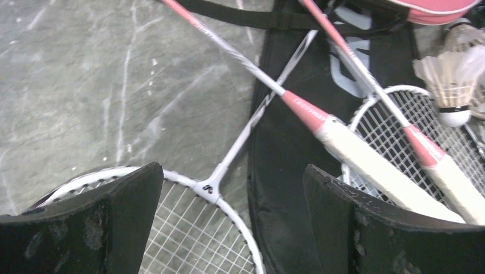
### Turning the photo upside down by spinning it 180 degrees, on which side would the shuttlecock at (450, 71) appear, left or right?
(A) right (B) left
B

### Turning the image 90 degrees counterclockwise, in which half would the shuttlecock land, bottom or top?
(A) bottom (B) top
B

